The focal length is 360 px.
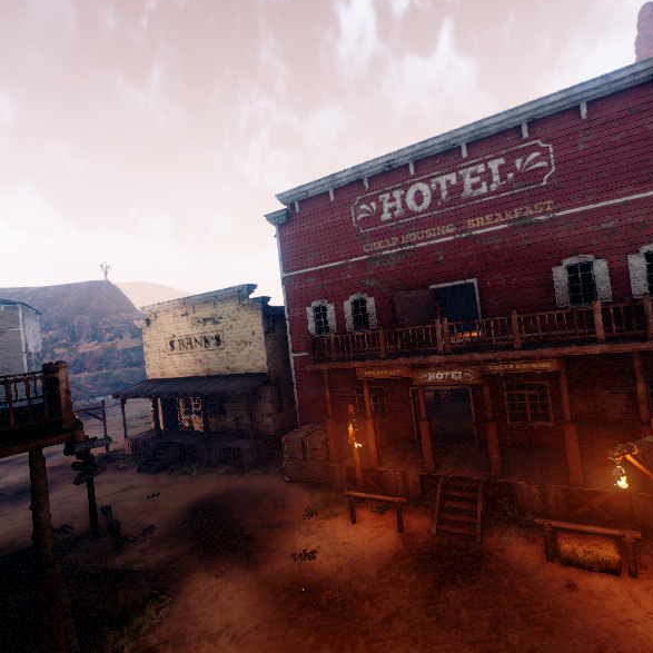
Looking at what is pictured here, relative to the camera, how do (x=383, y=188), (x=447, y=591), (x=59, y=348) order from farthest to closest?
(x=59, y=348) > (x=383, y=188) > (x=447, y=591)

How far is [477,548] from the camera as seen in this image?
925 centimetres

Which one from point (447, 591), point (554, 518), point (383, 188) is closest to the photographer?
point (447, 591)

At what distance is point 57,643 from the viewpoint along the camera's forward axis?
5.72 m

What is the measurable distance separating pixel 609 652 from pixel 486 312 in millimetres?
9516

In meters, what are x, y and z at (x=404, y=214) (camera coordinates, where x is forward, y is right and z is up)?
(14.73, 3.21, 4.66)

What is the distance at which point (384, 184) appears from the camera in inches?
593

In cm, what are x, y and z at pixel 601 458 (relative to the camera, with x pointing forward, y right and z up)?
(1089, 825, -397)

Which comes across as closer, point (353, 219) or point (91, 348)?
point (353, 219)

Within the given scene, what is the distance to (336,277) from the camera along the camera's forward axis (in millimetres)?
16350

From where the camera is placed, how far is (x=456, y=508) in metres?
10.5

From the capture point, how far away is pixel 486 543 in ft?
31.0

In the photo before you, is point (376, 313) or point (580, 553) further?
point (376, 313)

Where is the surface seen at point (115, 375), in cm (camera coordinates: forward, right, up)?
(4772, -2861, -657)

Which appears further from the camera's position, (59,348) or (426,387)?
(59,348)

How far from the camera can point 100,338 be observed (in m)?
56.5

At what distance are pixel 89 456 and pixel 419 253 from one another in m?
14.1

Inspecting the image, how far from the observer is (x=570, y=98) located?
11.7 m

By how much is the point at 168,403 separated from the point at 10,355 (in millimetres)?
15396

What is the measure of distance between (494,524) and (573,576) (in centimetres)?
235

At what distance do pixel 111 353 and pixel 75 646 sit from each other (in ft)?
174

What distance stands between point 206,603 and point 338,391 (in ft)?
31.3

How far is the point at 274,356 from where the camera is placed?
18922mm
